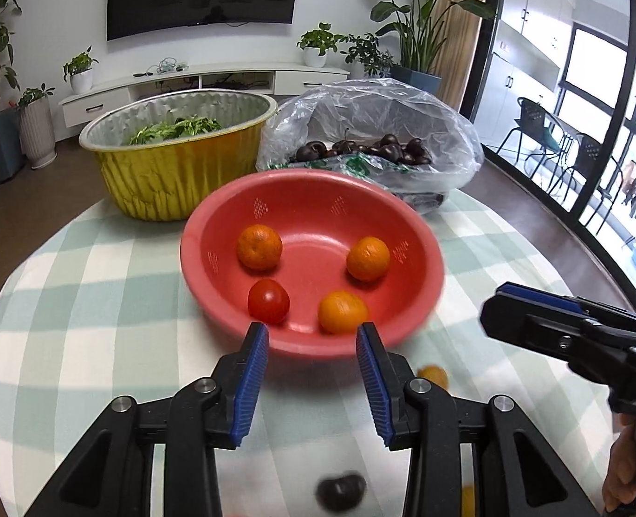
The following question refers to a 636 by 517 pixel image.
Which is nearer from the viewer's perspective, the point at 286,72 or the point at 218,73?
the point at 218,73

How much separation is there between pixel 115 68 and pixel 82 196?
1.127m

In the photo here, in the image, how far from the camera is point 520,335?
92mm

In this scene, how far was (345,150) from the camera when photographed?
0.380 m

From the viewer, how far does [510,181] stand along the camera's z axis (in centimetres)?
197.3

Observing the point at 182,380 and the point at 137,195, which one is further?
the point at 137,195

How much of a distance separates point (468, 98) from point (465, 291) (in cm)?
271.3

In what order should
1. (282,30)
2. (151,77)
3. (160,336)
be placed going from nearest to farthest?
(160,336)
(151,77)
(282,30)

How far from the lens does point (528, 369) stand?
20.2cm

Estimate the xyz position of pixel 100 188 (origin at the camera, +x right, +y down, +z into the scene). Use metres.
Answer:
(-1.121, -0.364, 1.135)

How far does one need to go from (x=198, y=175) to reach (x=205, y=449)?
25.1 cm

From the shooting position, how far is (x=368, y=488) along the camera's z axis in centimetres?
13.3

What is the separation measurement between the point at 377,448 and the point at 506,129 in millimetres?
3194

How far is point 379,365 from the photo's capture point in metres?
0.091

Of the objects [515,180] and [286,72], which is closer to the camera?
[286,72]

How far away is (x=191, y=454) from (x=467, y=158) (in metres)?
0.335

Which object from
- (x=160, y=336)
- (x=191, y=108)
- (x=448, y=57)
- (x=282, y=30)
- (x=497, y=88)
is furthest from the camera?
(x=497, y=88)

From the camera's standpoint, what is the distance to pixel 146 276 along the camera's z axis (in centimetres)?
22.7

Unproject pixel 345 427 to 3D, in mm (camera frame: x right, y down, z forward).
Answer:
(19, 110, 164)

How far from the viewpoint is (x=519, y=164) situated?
87.10 inches

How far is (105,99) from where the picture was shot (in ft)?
4.112

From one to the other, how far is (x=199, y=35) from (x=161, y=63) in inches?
13.24

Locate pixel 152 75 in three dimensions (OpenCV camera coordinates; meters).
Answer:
(-1.095, -1.224, 1.391)
